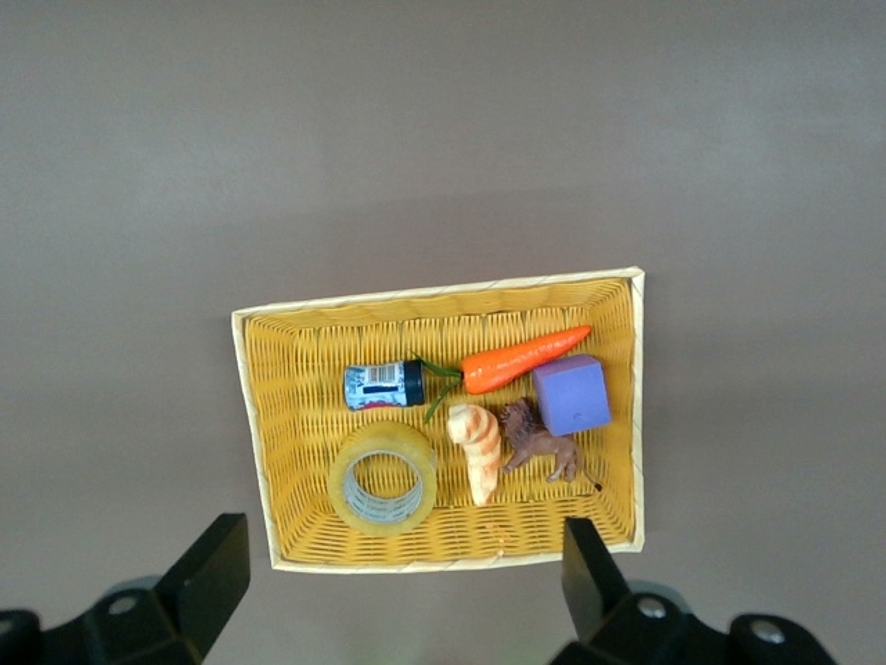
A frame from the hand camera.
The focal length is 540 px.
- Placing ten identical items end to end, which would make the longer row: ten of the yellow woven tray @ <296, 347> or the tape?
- the yellow woven tray
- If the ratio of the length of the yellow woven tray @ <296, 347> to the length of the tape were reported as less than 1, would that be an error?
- yes
